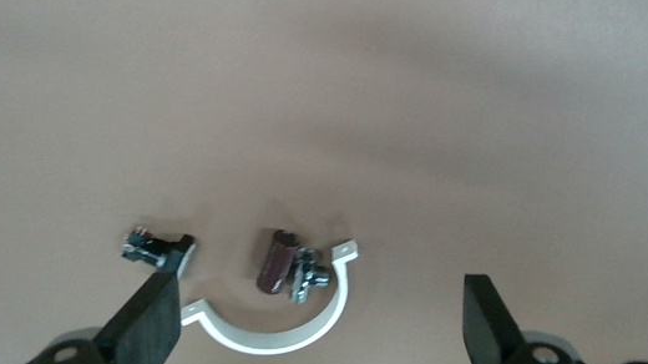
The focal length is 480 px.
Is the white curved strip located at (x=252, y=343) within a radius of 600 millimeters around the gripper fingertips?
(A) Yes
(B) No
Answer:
(A) Yes
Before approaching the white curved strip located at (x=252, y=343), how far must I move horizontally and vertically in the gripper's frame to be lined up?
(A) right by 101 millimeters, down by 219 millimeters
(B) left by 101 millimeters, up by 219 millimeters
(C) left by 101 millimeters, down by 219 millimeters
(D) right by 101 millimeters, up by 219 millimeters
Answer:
(C) left by 101 millimeters, down by 219 millimeters
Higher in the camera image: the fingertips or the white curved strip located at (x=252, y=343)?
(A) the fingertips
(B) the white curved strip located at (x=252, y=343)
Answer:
(A) the fingertips
